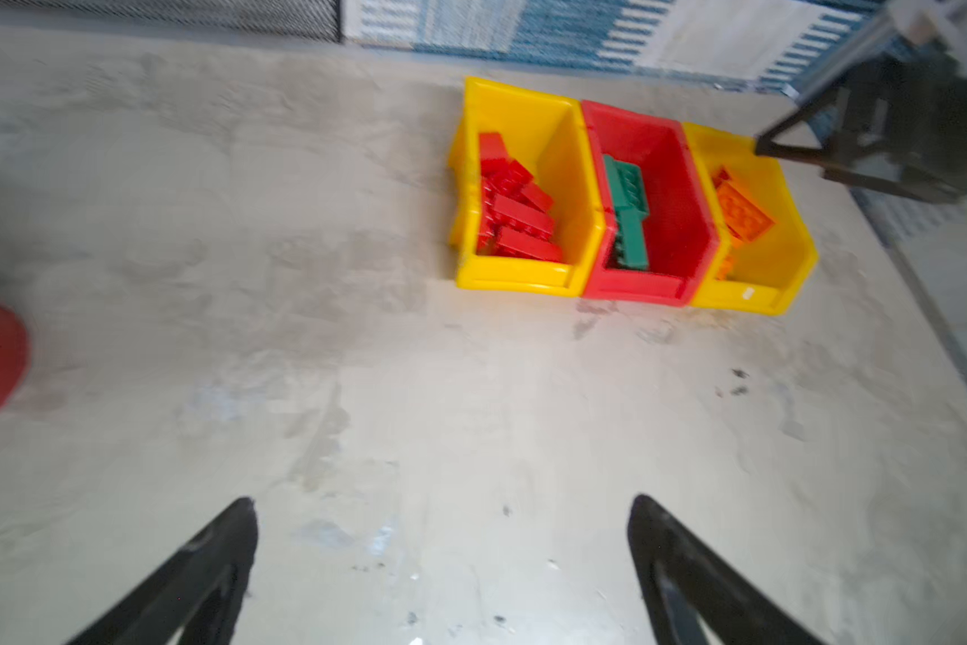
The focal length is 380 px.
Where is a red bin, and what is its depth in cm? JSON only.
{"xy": [640, 139], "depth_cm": 40.5}
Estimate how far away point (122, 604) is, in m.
0.06
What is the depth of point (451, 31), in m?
0.48
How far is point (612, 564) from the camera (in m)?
0.30
